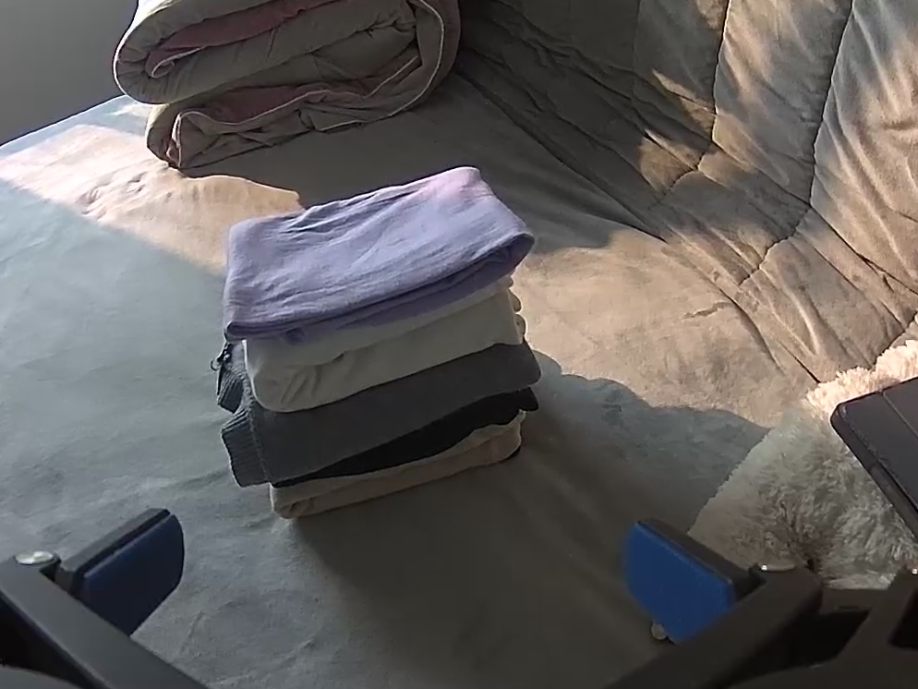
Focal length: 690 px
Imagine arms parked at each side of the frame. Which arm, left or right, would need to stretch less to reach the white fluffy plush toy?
right

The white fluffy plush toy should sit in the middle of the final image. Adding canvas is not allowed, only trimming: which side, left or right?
left

